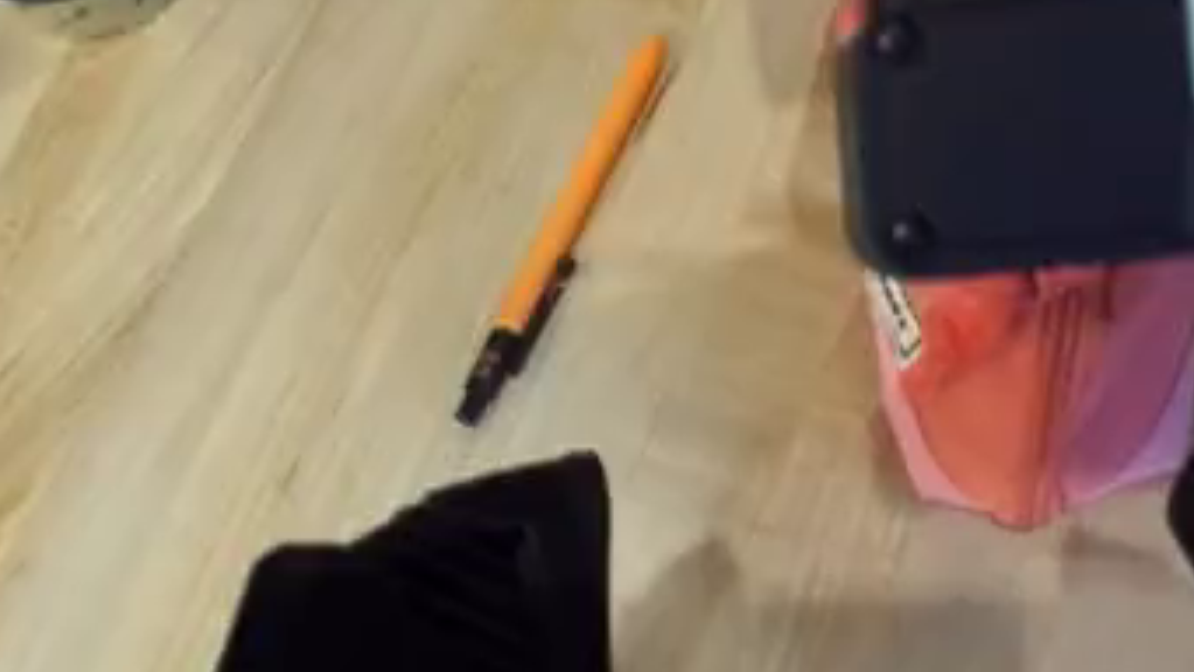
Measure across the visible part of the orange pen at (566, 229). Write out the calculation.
Real size ~ 14.3 cm
Edges: (466, 420), (665, 43)
Size in pixels = sqrt((665 - 466)**2 + (420 - 43)**2) = 426 px
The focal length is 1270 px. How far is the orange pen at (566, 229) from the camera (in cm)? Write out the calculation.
Depth = focal length * real size / size in pixels = 1270 * 14.3 / 426 = 42.6 cm
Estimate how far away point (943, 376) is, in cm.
32.3
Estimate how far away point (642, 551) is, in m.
0.39
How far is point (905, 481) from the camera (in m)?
0.38
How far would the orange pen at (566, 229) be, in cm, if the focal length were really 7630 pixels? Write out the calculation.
Depth = focal length * real size / size in pixels = 7630 * 14.3 / 426 = 256.1 cm
